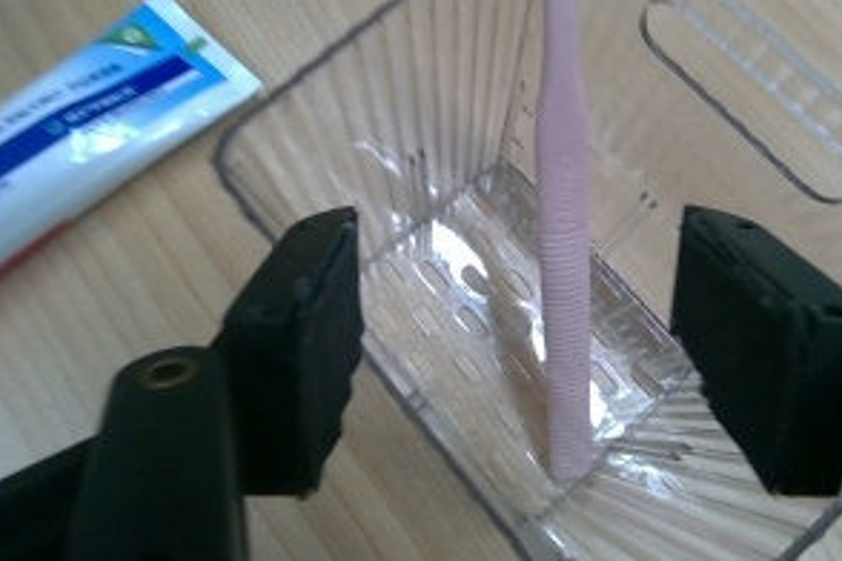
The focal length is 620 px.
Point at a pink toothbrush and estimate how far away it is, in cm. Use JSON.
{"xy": [562, 233], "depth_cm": 14.2}
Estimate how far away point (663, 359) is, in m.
0.205
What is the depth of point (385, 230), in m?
0.201
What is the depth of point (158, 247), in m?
0.210
